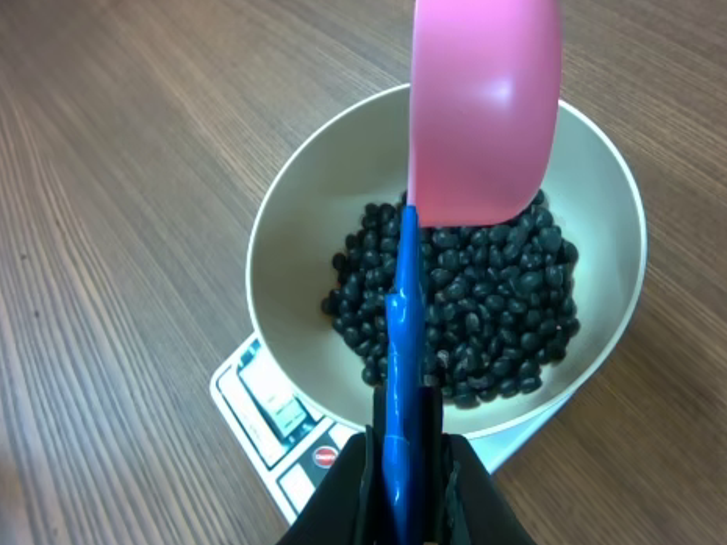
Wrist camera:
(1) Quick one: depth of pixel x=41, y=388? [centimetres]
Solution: It's 38.3 cm away.
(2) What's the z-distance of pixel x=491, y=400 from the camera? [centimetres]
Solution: 23.0 cm, roughly.
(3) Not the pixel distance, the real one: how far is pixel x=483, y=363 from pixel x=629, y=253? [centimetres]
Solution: ~8.1 cm
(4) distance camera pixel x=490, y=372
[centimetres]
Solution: 23.2 cm.
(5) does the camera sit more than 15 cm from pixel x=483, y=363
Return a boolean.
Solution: true
